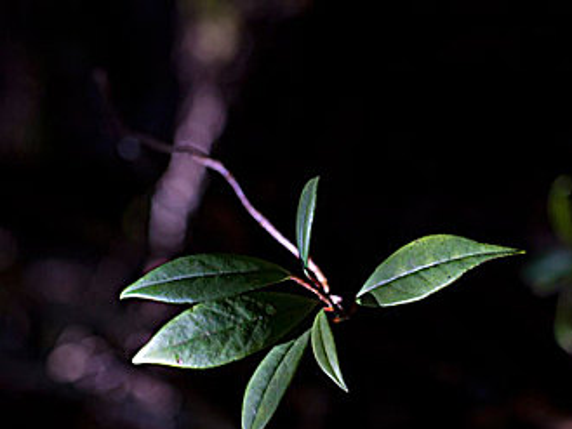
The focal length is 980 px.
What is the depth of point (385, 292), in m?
0.337
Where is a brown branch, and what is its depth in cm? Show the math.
Pixel: (206, 164)
Edges: (94, 77), (332, 297)
Size in pixels = sqrt((332 - 94)**2 + (297 - 77)**2) = 324 px
True size ~ 13.6 cm
Depth = focal length * true size / size in pixels = 980 * 13.6 / 324 = 41.1 cm
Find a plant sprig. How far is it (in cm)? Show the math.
Pixel: (277, 313)
Edges: (134, 358), (520, 250)
Size in pixels = sqrt((520 - 134)**2 + (358 - 250)**2) = 401 px
True size ~ 13.7 cm
Depth = focal length * true size / size in pixels = 980 * 13.7 / 401 = 33.5 cm
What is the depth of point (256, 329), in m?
0.333
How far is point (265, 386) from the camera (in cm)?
34.6
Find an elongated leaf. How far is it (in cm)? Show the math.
Pixel: (225, 330)
Edges: (133, 360), (315, 303)
Size in pixels = sqrt((315 - 133)**2 + (360 - 303)**2) = 191 px
True size ~ 6.4 cm
Depth = focal length * true size / size in pixels = 980 * 6.4 / 191 = 32.8 cm
